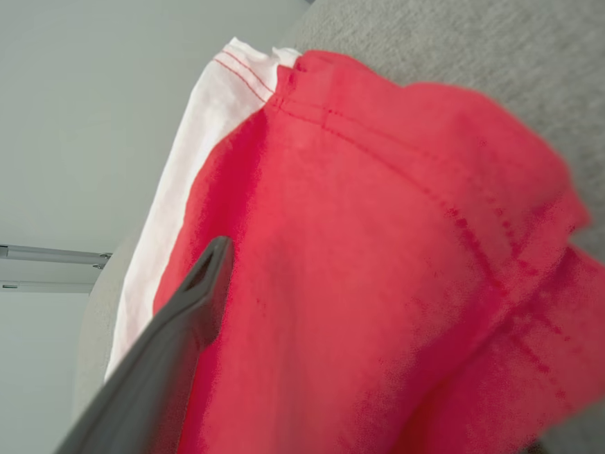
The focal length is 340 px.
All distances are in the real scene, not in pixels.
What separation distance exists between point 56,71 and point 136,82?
0.11 metres

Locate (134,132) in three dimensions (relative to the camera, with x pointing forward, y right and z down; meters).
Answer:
(0.643, -0.328, -0.183)

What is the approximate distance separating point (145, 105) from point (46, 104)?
160 mm

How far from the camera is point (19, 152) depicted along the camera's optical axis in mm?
639

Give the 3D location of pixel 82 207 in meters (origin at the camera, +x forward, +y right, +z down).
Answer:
(0.844, -0.563, -0.049)

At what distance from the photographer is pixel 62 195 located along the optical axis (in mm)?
798

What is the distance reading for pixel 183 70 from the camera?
1.724 ft

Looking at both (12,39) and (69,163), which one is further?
(69,163)

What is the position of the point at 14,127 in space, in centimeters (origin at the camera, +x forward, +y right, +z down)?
(57.6, -52.1, -18.0)

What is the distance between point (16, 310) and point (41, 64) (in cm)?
63.9

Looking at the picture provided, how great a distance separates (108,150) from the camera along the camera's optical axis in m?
0.68

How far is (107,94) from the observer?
546 mm

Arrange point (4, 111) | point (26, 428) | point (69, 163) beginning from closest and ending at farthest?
point (4, 111) < point (69, 163) < point (26, 428)

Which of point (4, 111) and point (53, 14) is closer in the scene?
point (53, 14)

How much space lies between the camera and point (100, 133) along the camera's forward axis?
0.63 metres

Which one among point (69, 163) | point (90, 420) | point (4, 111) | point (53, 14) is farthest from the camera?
point (69, 163)

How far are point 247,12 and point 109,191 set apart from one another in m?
0.58

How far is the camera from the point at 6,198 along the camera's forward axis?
73.9 cm

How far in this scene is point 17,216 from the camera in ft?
2.46

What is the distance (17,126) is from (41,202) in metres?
0.27

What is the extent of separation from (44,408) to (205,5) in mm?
1005

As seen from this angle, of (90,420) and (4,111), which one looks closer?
(90,420)

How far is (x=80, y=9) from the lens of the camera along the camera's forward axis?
40.9 cm
